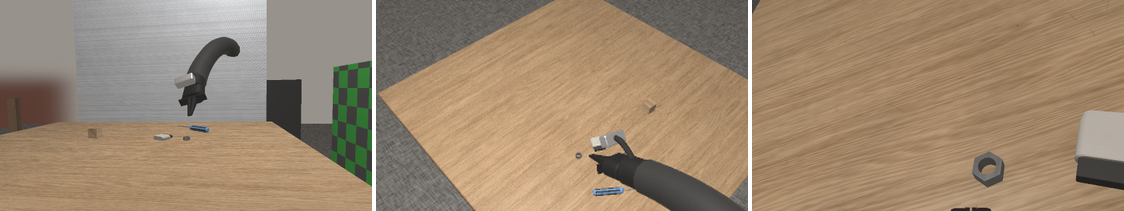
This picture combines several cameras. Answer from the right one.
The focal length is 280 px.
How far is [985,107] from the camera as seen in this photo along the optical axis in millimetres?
191

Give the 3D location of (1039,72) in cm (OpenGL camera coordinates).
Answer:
(7.1, 2.3, -19.4)

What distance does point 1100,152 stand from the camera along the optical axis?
0.132 meters

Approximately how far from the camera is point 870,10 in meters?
0.343

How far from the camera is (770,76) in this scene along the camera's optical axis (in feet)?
1.053

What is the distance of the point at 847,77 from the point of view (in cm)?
27.0

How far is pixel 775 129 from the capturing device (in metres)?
0.257

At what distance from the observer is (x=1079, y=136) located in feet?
0.470

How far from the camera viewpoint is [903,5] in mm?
323

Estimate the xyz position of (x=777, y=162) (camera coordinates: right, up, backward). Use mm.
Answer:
(-123, -45, -228)

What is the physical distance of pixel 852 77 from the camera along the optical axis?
0.877 ft
